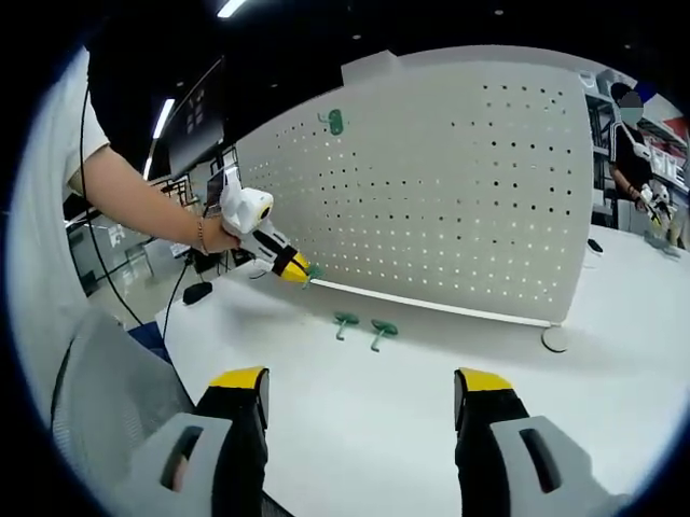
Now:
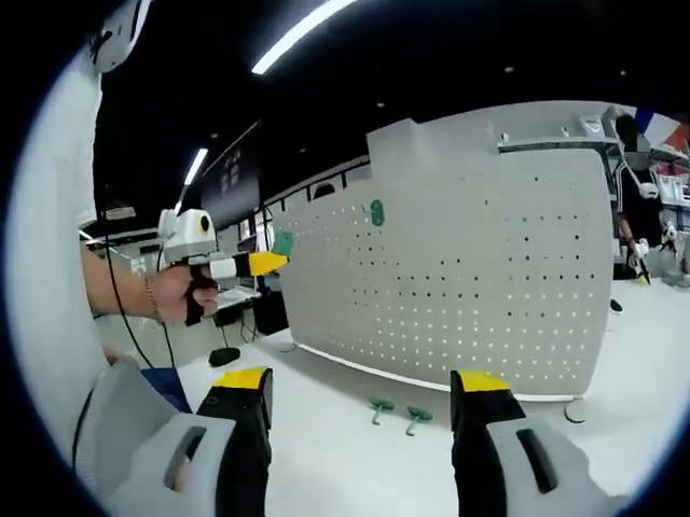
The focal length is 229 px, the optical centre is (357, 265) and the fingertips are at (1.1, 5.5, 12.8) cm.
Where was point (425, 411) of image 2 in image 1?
[390, 325]
